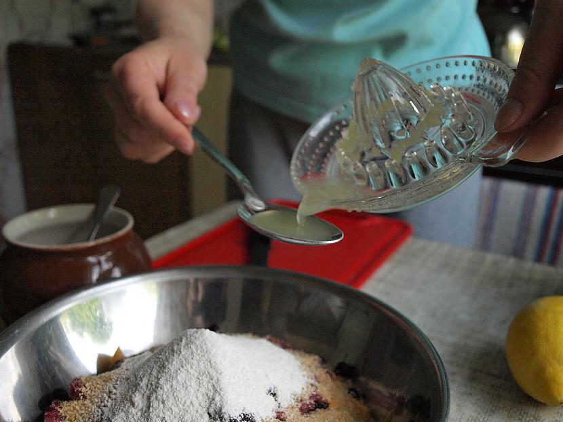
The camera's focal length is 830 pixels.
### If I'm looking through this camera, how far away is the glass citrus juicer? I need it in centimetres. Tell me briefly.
48.7 cm.

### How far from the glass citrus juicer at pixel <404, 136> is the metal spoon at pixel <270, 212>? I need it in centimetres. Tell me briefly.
They're about 9.1 cm apart.

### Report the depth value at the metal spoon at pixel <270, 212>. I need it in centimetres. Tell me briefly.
48.6 cm from the camera.

